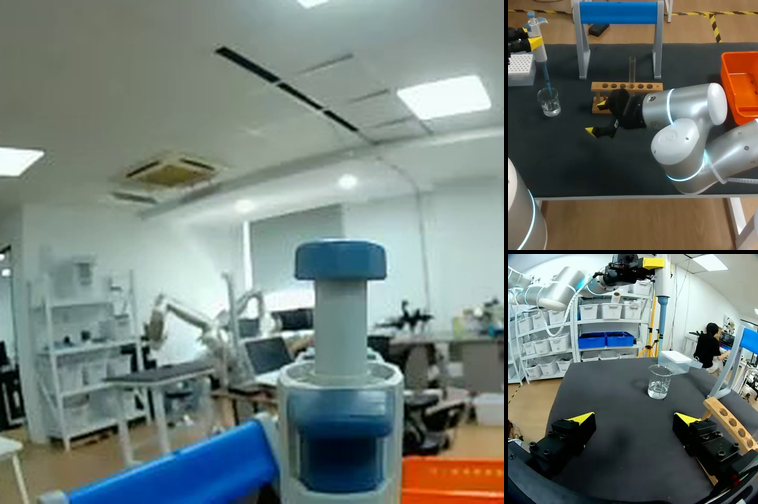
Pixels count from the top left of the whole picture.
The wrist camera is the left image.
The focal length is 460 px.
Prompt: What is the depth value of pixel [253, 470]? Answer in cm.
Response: 45.8 centimeters

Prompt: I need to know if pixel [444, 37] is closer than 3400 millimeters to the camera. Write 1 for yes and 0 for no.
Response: 1

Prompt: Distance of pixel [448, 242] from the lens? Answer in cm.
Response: 511.5 centimeters

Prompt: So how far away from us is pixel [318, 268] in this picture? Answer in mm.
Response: 85 millimeters

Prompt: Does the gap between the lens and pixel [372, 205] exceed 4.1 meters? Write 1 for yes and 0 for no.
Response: 1

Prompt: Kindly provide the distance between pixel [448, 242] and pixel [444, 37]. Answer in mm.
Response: 3258 millimeters

